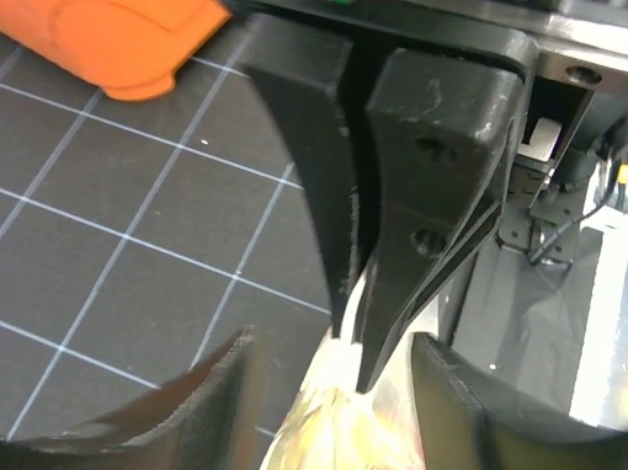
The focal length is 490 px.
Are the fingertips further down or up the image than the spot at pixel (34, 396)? Up.
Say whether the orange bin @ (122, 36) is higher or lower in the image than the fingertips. Higher.
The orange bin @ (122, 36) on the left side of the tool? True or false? True.
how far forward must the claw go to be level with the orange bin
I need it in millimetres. 335 mm.
